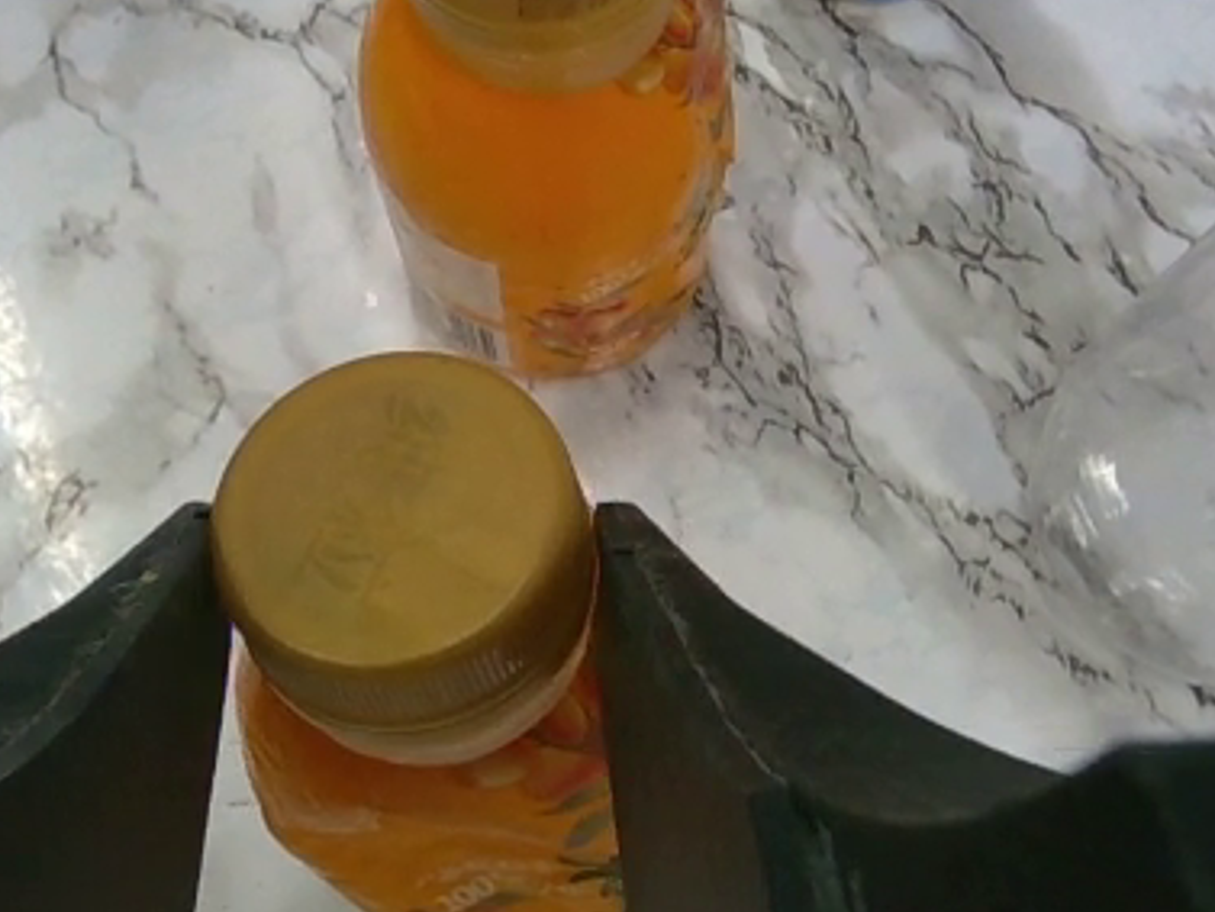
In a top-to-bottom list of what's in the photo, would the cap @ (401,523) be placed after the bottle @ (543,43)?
yes
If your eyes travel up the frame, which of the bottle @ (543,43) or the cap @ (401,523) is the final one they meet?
the bottle
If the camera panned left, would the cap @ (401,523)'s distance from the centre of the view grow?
no
